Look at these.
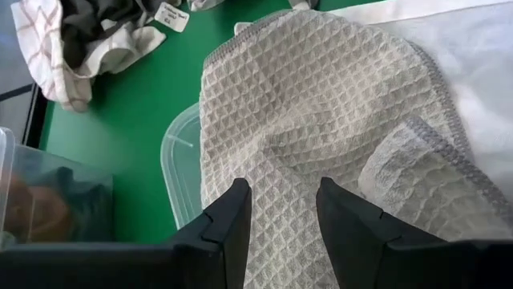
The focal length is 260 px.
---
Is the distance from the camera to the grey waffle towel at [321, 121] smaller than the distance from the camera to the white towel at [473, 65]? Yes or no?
No.
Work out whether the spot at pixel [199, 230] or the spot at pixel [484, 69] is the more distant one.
It's the spot at pixel [484, 69].
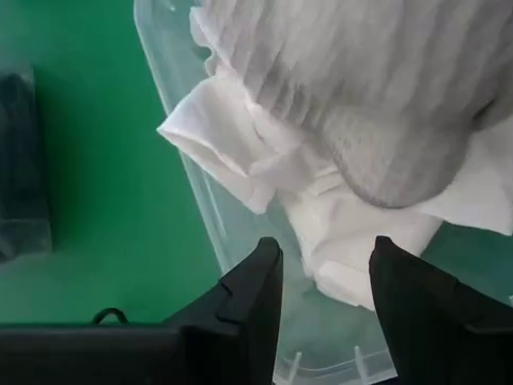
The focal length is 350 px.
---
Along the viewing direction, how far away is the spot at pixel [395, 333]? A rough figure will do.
The camera is 8 centimetres from the spot at pixel [395, 333].
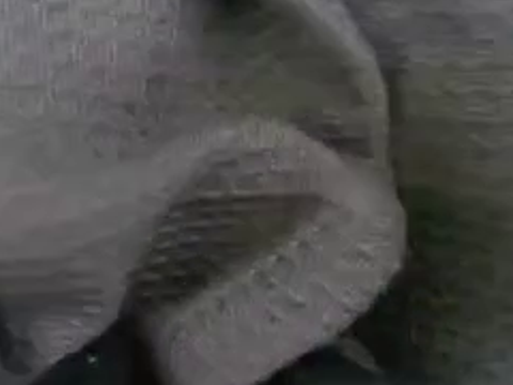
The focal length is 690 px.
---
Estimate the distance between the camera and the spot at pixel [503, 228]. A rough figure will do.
It's roughly 10 centimetres from the lens.
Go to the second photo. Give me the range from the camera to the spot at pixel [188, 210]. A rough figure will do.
About 36 centimetres from the camera.
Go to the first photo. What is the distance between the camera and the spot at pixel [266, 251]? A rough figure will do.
About 14 centimetres from the camera.
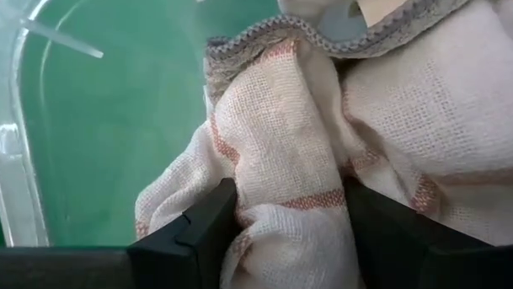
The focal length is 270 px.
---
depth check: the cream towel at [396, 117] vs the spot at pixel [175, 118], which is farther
The spot at pixel [175, 118] sits farther back.
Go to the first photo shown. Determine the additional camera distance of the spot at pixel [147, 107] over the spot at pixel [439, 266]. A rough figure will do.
37 centimetres behind.
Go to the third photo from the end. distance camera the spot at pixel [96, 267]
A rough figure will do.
About 38 centimetres.
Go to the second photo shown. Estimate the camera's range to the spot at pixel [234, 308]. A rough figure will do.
Its depth is about 6 centimetres.
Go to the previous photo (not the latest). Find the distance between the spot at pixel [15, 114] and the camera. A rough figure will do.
8 centimetres or so.
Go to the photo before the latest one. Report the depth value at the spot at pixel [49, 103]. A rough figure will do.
Around 8 centimetres.
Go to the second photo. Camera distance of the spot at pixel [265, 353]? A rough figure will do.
Approximately 8 centimetres.
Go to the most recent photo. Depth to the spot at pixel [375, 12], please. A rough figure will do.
9 centimetres.
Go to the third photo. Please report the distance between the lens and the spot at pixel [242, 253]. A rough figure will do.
9 centimetres from the camera.
